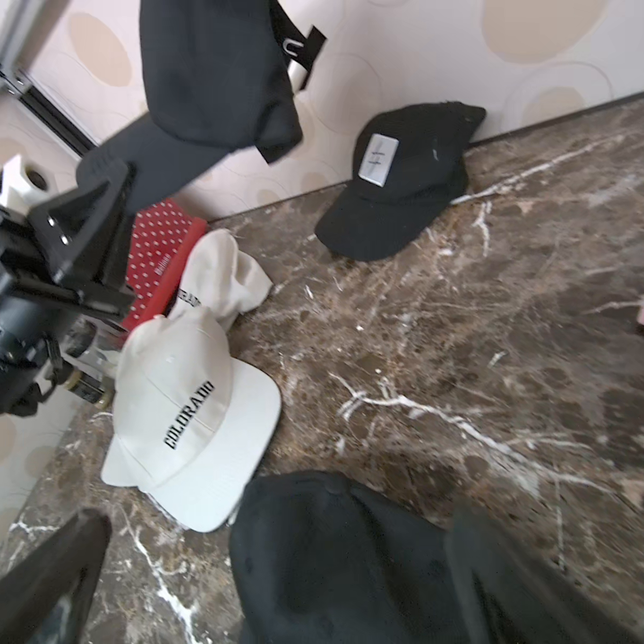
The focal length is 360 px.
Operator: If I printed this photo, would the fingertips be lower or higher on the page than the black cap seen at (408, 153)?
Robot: The fingertips are lower in the photo.
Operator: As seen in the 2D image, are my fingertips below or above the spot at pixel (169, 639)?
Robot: The fingertips appear above the spot at pixel (169, 639) in the 2D image.
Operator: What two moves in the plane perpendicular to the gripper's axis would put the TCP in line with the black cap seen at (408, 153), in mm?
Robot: Go 141 millimetres to the right and 63 millimetres up.
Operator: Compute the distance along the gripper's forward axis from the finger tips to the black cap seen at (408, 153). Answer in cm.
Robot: Approximately 37.9 centimetres.
